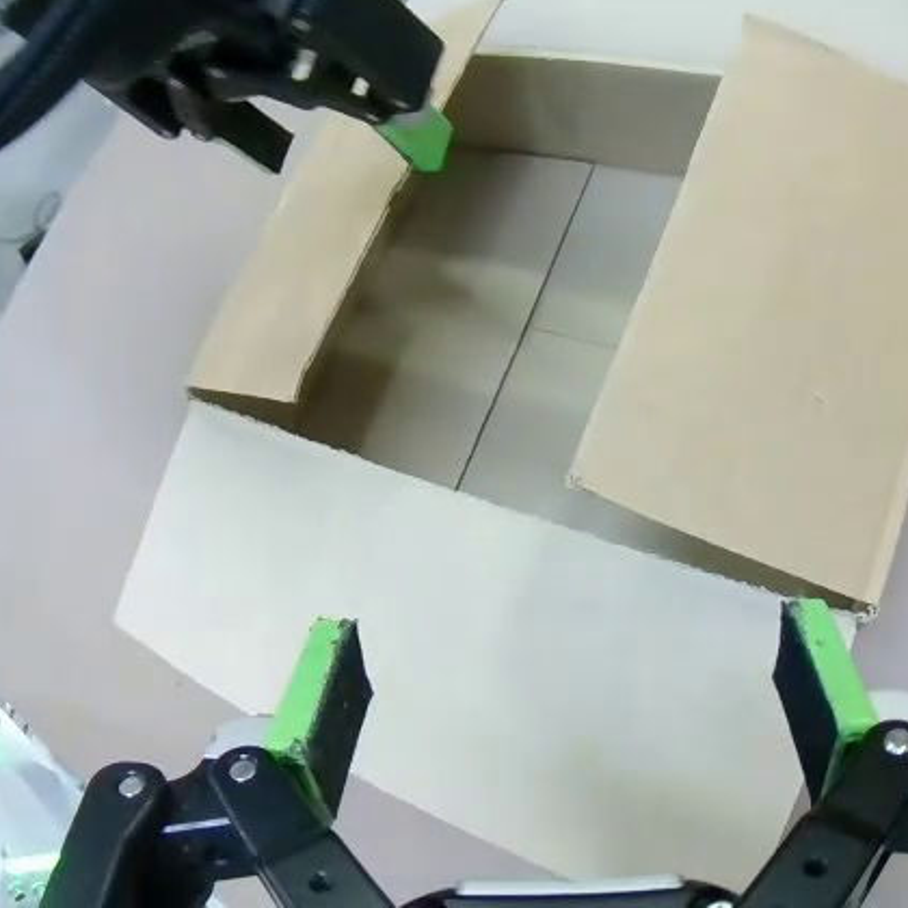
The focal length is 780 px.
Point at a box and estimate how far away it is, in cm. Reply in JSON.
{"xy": [753, 437], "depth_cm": 27.3}
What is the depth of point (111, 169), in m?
0.669
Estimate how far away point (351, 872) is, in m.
0.076
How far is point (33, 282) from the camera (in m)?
0.647
